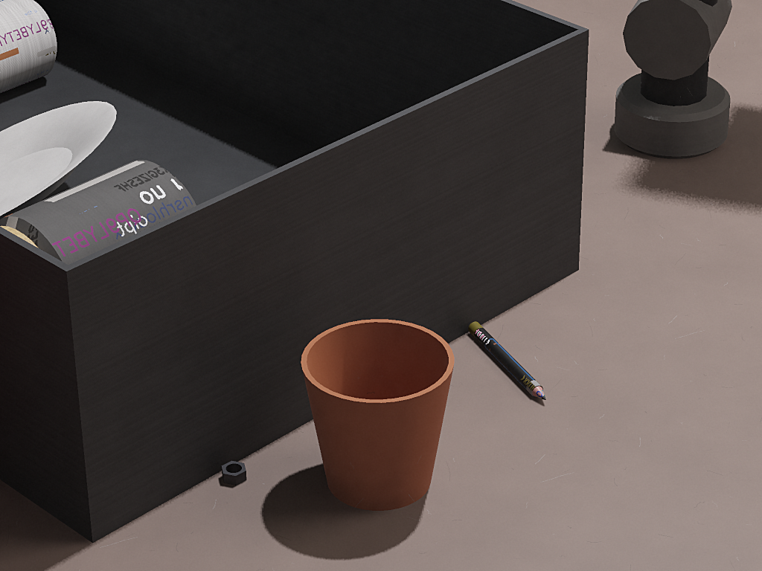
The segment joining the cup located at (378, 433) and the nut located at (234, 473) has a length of 0.10 m.
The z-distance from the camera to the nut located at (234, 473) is 1.23 m.
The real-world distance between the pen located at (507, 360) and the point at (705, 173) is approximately 0.29 m.
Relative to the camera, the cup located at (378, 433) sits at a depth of 1.17 m.
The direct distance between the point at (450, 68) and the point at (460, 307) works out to 0.18 m.
